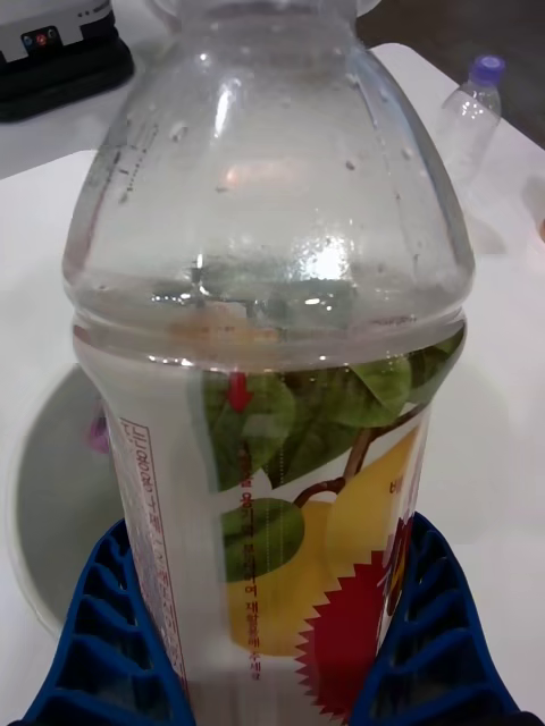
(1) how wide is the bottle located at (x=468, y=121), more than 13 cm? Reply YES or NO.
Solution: NO
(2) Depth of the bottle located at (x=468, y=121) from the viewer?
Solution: 0.492 m
